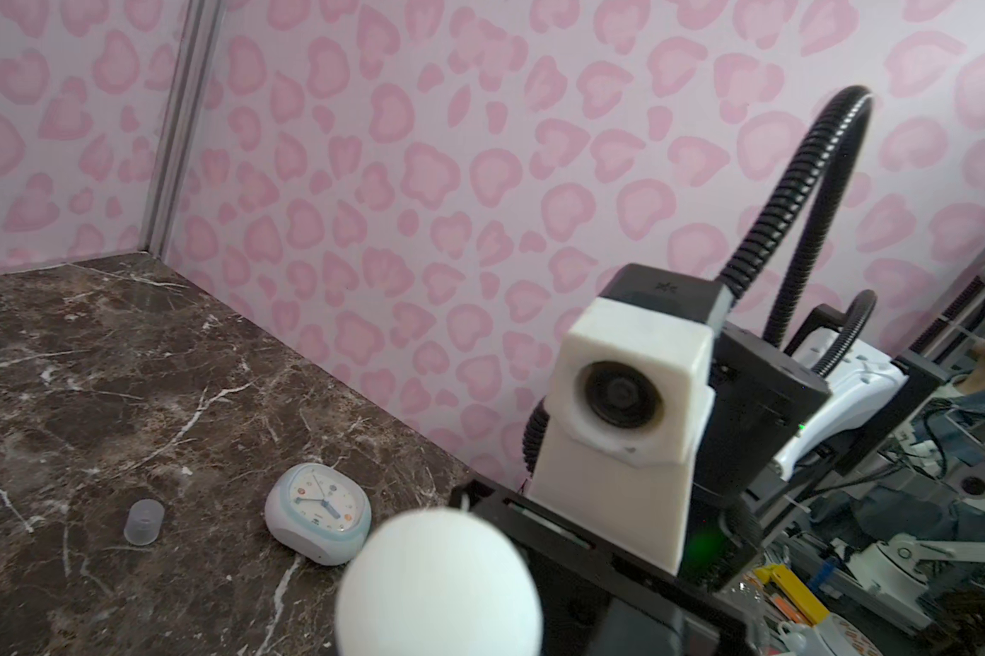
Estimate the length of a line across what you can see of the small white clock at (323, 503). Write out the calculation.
Real span: about 8.6 cm
Edge pixels: (297, 551), (341, 473)
Span in pixels = sqrt((341 - 297)^2 + (551 - 473)^2) = 90 px
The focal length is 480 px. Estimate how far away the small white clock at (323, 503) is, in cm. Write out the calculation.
Depth = focal length * real span / span in pixels = 480 * 8.6 / 90 = 45.9 cm
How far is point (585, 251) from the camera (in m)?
0.659
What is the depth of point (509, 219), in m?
0.672
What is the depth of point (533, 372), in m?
0.728
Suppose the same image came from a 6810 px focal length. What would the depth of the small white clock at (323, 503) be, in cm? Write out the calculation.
Depth = focal length * real span / span in pixels = 6810 * 8.6 / 90 = 650.7 cm
